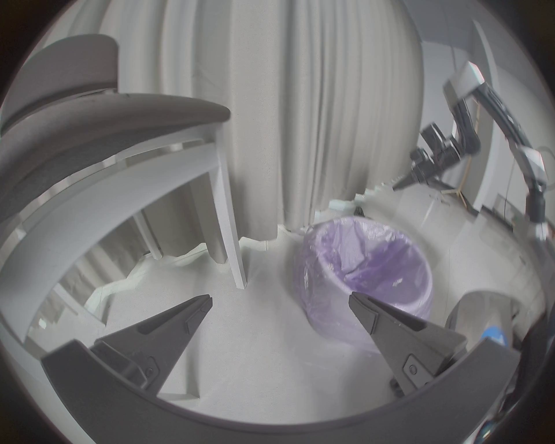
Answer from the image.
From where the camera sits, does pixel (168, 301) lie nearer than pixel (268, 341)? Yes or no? No.
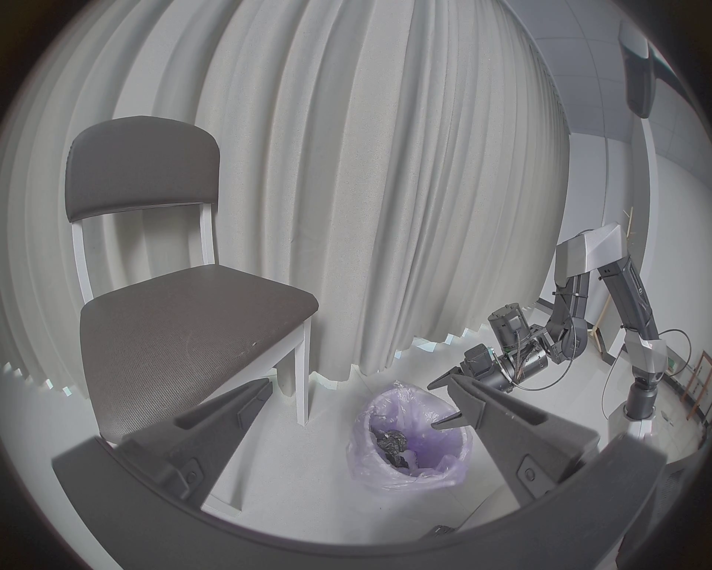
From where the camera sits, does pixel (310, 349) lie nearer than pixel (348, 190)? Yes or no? No.
